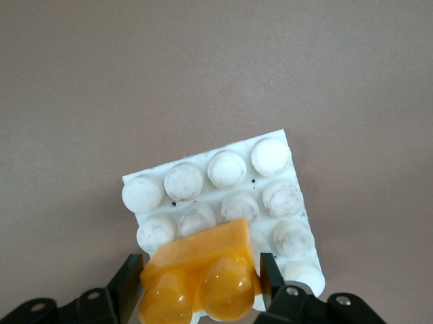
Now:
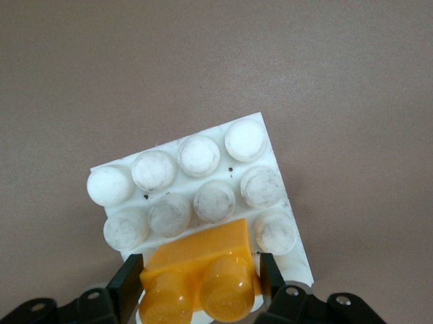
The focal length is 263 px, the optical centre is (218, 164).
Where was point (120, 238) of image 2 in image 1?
[153, 243]
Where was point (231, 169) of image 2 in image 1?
[253, 181]
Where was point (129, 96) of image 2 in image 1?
[160, 110]
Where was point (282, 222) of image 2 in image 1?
[301, 232]
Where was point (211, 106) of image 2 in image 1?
[236, 123]
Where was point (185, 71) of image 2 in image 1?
[213, 89]
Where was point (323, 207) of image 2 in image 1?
[335, 216]
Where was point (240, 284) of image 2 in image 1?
moved
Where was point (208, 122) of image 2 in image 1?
[233, 137]
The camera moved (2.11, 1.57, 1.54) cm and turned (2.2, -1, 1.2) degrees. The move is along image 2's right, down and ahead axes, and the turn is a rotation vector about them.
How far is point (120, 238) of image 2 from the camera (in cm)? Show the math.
Same point in image 1: (153, 243)
Lens distortion: small
With the camera's turn undone = (153, 243) rotated by (-2.2, 1, -1.2) degrees = (159, 255)
Parallax in x = 159 - 120 = 39 px
Pixels from centre = 159 - 218 = -59 px
Depth = (focal length * move right - pixels from centre * move ahead) / parallax = (263 * 2.11 - (-59) * 1.54) / 39 = (554.93 - (-90.86)) / 39 = 645.79 / 39 = 16.6 cm
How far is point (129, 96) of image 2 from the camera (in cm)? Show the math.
Same point in image 1: (160, 110)
Lens distortion: small
With the camera's turn undone = (160, 110) rotated by (-2.2, 1, -1.2) degrees = (164, 122)
Parallax in x = 164 - 129 = 35 px
Pixels from centre = 164 - 218 = -54 px
Depth = (focal length * move right - pixels from centre * move ahead) / parallax = (263 * 2.11 - (-54) * 1.54) / 35 = (554.93 - (-83.16)) / 35 = 638.09 / 35 = 18.2 cm
